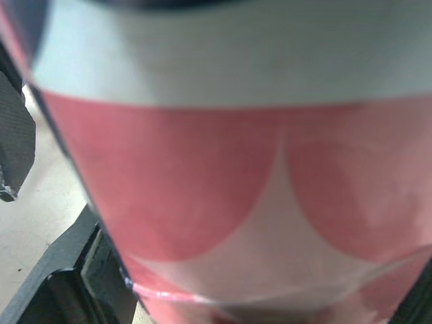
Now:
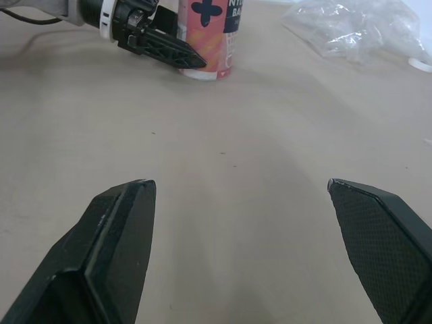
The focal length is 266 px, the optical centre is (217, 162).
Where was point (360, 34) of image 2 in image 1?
out of view
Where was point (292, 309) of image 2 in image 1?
out of view
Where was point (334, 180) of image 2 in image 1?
out of view
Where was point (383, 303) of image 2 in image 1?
on the gripper
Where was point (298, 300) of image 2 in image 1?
out of view
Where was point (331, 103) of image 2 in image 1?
out of view
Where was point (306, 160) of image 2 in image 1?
out of view
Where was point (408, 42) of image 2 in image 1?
out of view
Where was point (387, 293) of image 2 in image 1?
on the gripper
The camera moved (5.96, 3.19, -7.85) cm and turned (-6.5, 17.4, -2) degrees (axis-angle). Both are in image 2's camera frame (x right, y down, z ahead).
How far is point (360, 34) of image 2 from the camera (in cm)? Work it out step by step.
Same point in image 1: out of view, so can't triangulate
Depth by eye ≈ 41.3 cm
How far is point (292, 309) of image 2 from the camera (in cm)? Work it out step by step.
Same point in image 1: out of view, so can't triangulate
Depth by eye ≈ 11.8 cm
